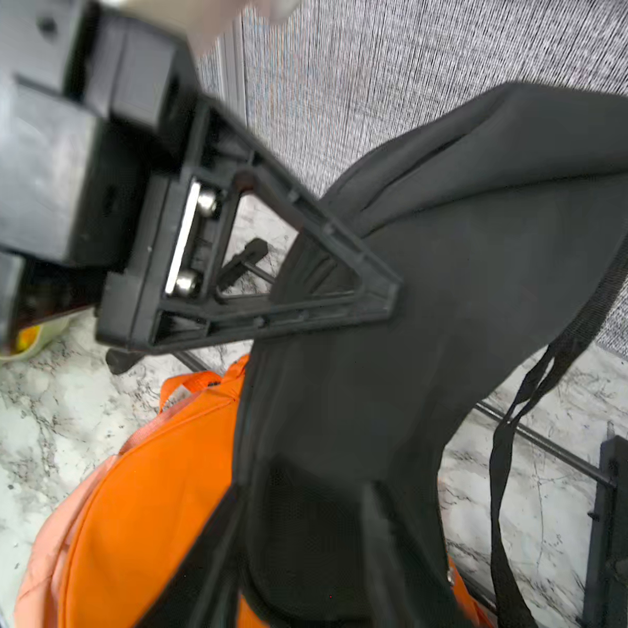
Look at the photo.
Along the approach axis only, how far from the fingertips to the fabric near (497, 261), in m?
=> 0.049 m
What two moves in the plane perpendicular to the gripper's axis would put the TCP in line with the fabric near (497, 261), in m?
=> right by 0.063 m, up by 0.048 m
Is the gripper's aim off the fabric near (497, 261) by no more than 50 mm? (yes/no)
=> no
